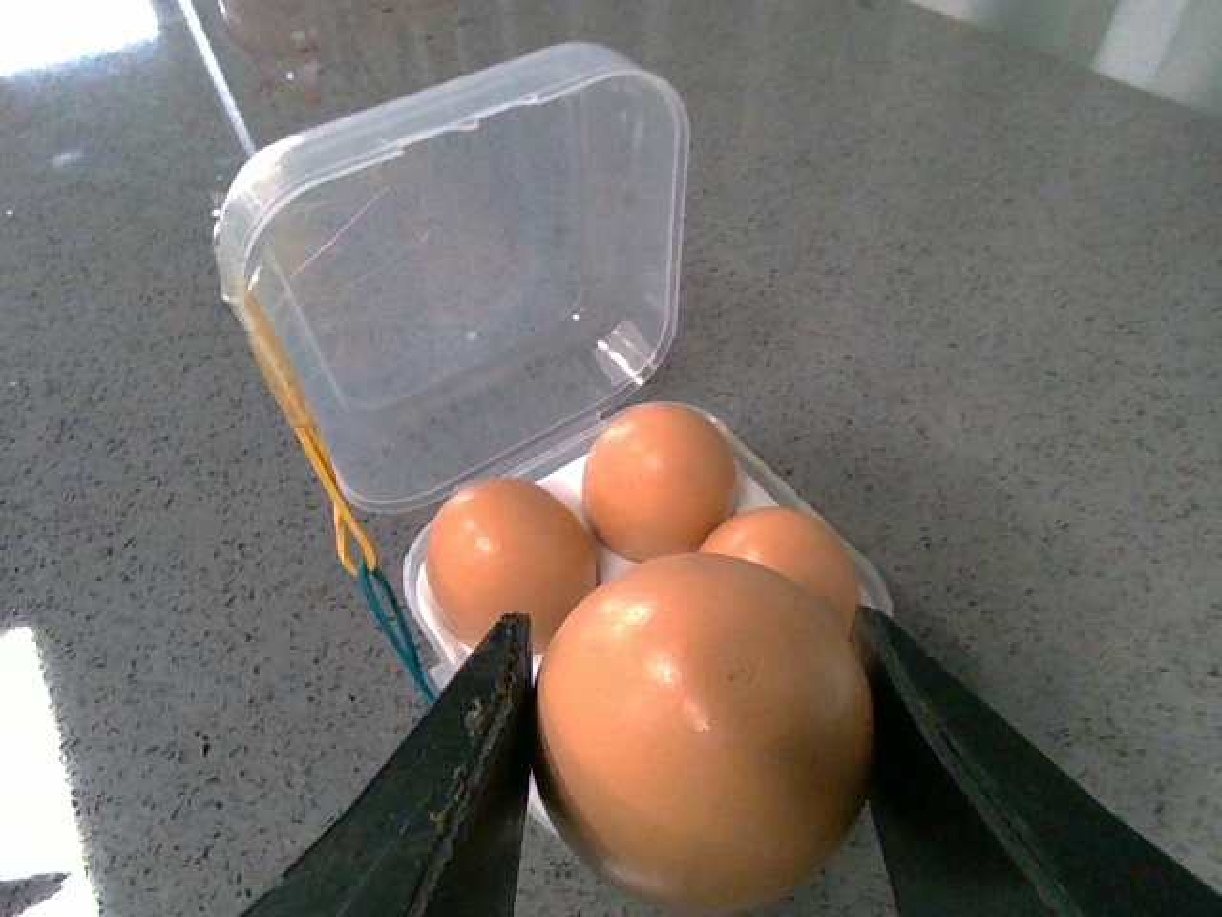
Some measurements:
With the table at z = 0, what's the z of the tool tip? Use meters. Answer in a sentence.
To bring its tips level with the table, the hand must descend 0.106 metres.
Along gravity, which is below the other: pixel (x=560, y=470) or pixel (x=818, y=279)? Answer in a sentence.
Of pixel (x=560, y=470) and pixel (x=818, y=279), pixel (x=818, y=279) is lower.
